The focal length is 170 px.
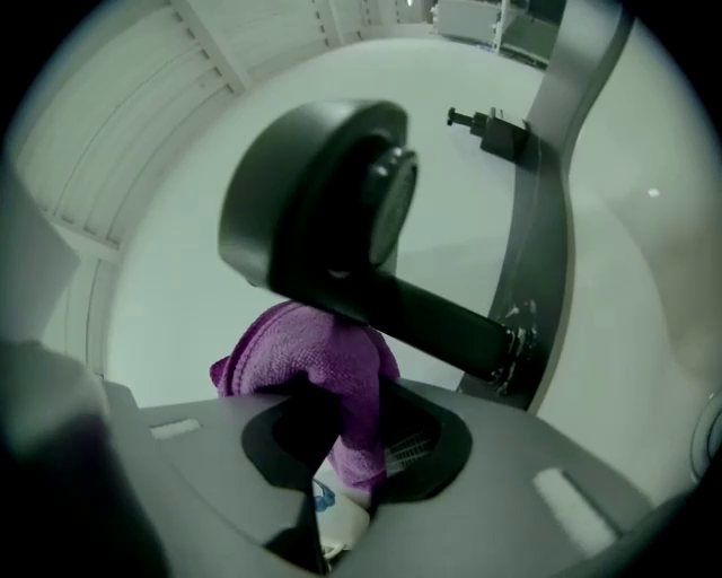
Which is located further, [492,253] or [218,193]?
[218,193]

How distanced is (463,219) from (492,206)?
0.059 metres

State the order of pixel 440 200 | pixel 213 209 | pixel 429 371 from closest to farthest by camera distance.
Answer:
pixel 429 371, pixel 440 200, pixel 213 209

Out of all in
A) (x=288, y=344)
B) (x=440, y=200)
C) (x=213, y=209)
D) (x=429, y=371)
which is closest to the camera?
(x=288, y=344)

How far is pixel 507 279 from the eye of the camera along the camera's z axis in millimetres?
175

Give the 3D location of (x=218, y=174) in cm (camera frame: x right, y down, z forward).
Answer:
(-42.6, -33.7, 35.7)

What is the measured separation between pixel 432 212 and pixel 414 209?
2.4 centimetres

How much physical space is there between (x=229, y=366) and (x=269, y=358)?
2.9 cm

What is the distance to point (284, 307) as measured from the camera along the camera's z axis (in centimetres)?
9.1

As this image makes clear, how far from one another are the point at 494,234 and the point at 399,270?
141 mm

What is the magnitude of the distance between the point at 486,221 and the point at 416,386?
0.229 metres

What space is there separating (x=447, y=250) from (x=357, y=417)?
0.196 meters

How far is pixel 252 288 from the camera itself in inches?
9.16

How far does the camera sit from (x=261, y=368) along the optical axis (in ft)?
0.233

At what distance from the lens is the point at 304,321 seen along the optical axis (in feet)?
0.274

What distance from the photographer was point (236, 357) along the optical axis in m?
0.077

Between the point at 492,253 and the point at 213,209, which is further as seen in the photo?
the point at 213,209

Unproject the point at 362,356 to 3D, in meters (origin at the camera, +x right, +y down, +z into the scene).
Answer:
(0.000, 0.035, 0.085)

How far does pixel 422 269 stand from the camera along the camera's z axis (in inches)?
7.63

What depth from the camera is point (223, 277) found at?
251 millimetres

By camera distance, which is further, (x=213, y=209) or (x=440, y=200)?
(x=213, y=209)

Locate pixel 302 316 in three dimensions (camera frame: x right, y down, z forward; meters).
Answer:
(-0.031, 0.015, 0.086)

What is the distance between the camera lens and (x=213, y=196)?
327 mm
